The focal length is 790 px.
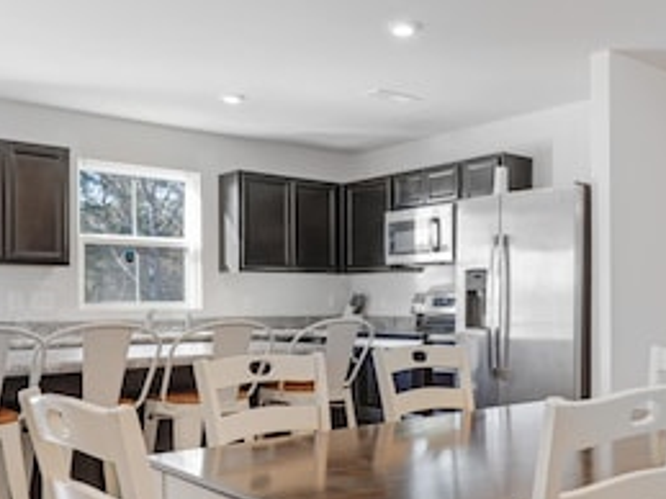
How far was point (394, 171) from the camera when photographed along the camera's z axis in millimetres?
6618

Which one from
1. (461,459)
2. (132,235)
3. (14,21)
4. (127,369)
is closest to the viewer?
(461,459)

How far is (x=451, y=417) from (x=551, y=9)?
2050 millimetres

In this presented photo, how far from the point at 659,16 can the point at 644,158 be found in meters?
0.91

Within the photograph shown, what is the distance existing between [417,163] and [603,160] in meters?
2.41

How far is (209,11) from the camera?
367cm

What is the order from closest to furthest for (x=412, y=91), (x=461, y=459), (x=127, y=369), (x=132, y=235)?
(x=461, y=459) → (x=127, y=369) → (x=412, y=91) → (x=132, y=235)

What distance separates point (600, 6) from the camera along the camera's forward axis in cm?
341

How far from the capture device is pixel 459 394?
260 centimetres

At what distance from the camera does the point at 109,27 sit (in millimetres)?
3905

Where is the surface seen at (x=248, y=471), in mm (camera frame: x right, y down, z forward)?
(-174, 477, 1699)

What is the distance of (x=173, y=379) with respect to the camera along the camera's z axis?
361cm

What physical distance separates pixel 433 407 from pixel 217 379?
809 millimetres

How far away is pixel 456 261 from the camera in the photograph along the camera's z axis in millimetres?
4974

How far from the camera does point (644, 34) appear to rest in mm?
3750

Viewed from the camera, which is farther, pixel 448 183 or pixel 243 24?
pixel 448 183

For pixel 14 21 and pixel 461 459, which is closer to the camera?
pixel 461 459

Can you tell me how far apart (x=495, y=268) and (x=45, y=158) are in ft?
9.31

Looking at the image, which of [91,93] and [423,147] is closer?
[91,93]

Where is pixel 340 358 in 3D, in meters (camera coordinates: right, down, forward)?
(0.05, 0.47, 3.38)

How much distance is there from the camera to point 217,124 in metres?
5.93

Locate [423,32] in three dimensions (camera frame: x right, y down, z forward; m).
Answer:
(0.45, -1.05, 3.83)

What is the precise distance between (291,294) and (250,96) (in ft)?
6.48
